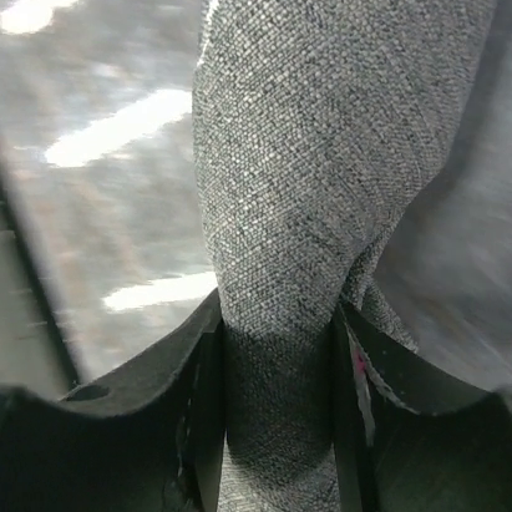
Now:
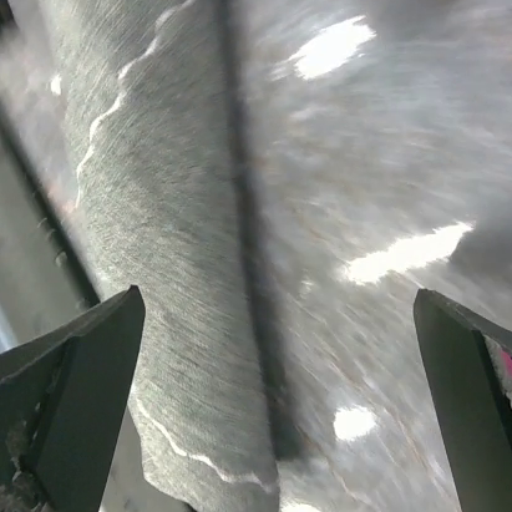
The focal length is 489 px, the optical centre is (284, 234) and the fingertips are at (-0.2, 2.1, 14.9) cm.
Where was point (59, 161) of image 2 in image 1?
[15, 113]
